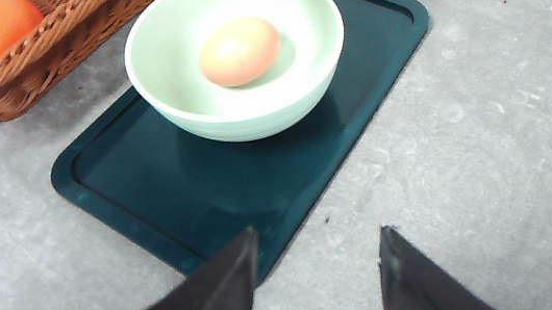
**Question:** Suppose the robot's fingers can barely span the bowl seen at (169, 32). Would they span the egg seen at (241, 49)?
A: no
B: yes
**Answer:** B

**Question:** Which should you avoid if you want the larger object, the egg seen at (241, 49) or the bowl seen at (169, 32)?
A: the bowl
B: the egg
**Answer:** B

